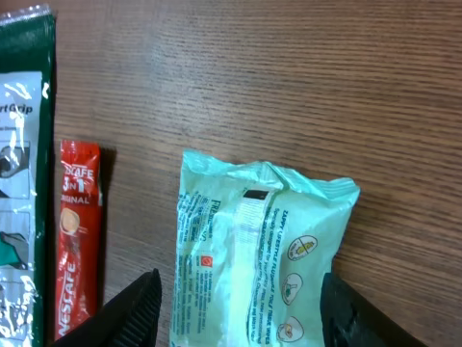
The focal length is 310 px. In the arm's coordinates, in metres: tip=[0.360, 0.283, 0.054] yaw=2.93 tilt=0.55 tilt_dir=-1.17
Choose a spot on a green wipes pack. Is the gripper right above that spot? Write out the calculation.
Green wipes pack: pixel (264, 216)
Going straight down, the gripper lands at: (263, 264)
Error right in the image: about 0.000 m
Error up in the image: about 0.018 m
Image right, in the arm's axes = (cos(yaw), sin(yaw)) = (cos(2.93), sin(2.93)) = (-0.978, 0.210)
Image up, in the arm's axes = (-sin(yaw), cos(yaw)) = (-0.210, -0.978)
Move = error right * image right + error up * image up = 0.000 * (-0.978, 0.210) + 0.018 * (-0.210, -0.978) = (-0.004, -0.018) m
New position = tip + move = (0.360, 0.283) + (-0.004, -0.018) = (0.356, 0.265) m
Length of the move = sqrt((-0.004)^2 + (-0.018)^2) = 0.018 m
Lined up (within 0.02 m)? 0.018 < 0.02, so yes
